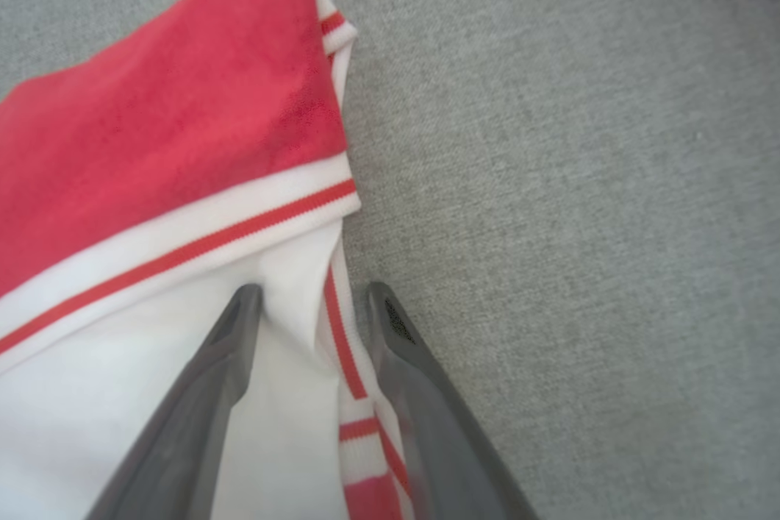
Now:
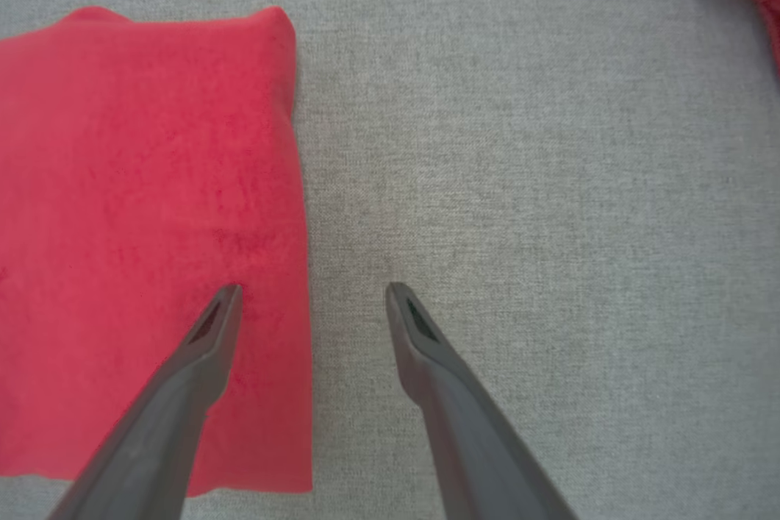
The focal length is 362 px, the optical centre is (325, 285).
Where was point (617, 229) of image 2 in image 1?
[540, 258]
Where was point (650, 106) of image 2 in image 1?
[548, 65]
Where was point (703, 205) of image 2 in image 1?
[666, 185]
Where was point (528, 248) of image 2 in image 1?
[420, 316]
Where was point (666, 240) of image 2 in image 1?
[619, 252]
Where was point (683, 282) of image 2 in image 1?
[661, 308]
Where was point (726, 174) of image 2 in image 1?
[692, 128]
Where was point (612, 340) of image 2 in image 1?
[573, 416]
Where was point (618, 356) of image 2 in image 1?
[587, 436]
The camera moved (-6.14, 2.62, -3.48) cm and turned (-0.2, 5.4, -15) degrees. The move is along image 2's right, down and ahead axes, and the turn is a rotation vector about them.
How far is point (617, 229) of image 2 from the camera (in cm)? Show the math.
Same point in image 1: (540, 258)
Lens distortion: small
With the camera's turn undone = (540, 258) rotated by (0.2, -5.4, 15) degrees = (496, 308)
Disparity in x = 496 − 617 = -121 px
Pixels from centre = 496 − 325 = 171 px
Depth = (focal length × move right − pixels from centre × move ahead) ÷ disparity = (362 × (-6.14) − 171 × (-3.48)) ÷ (-121) = (-2222.68 − (-595.08)) ÷ (-121) = -1627.6 ÷ (-121) = 13.5 cm
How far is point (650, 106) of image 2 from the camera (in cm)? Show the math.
Same point in image 1: (548, 65)
Lens distortion: too large to triangulate
Estimated depth ≈ 13.3 cm
